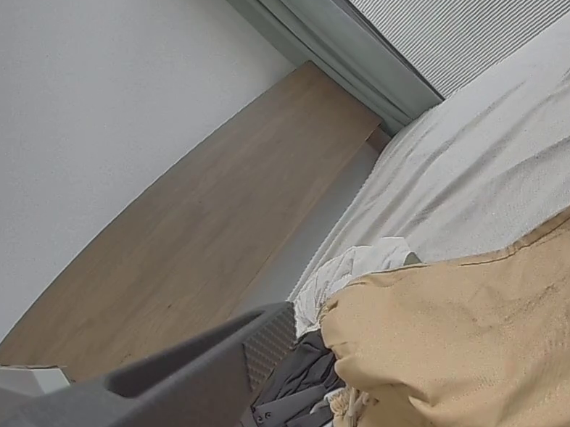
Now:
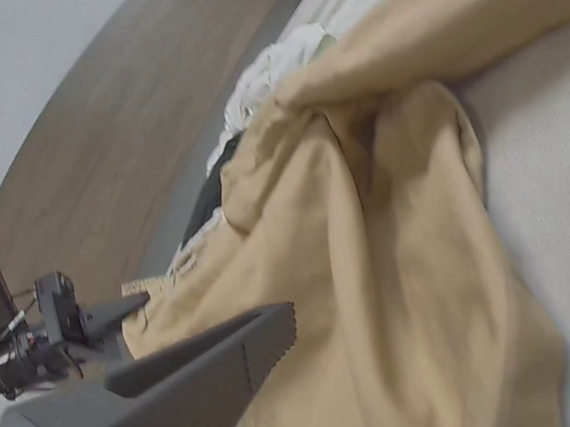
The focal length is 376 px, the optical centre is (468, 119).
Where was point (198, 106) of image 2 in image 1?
[261, 256]
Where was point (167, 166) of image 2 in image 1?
[222, 310]
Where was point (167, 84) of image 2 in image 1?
[235, 229]
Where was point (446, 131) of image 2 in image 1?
out of view
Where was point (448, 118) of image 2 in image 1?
out of view
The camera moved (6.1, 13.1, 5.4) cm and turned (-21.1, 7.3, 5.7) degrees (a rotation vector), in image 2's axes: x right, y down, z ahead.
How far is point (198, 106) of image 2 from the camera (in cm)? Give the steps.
Same point in image 1: (261, 256)
Lens distortion: too large to triangulate
Depth by eye ≈ 89.5 cm
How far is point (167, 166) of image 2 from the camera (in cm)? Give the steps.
Same point in image 1: (222, 310)
Lens distortion: too large to triangulate
Depth by eye ≈ 78.9 cm
